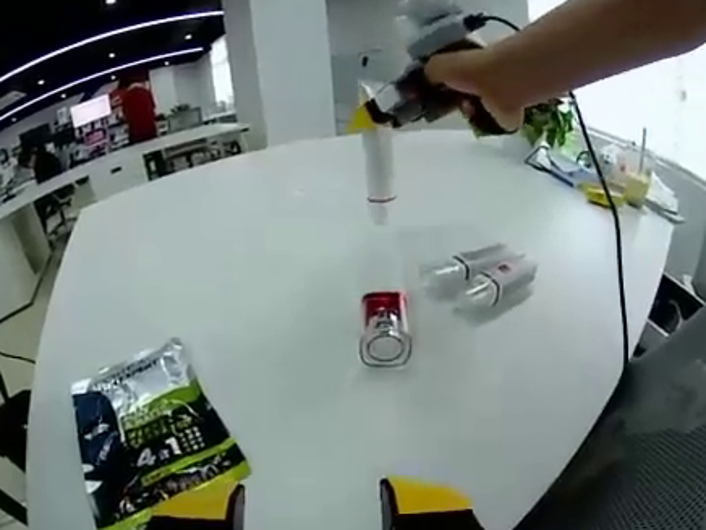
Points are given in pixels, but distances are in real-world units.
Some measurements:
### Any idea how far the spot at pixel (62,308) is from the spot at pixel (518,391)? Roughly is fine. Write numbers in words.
twenty-one inches

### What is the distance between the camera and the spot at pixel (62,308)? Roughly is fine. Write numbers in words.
thirteen inches

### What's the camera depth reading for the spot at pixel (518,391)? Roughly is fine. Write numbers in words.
nine inches

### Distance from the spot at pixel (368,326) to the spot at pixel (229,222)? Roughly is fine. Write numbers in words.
fourteen inches

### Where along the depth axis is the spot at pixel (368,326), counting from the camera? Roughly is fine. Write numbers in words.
ten inches

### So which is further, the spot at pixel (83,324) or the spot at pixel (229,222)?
the spot at pixel (229,222)

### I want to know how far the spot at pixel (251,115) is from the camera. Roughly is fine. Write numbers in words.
one hundred nine inches

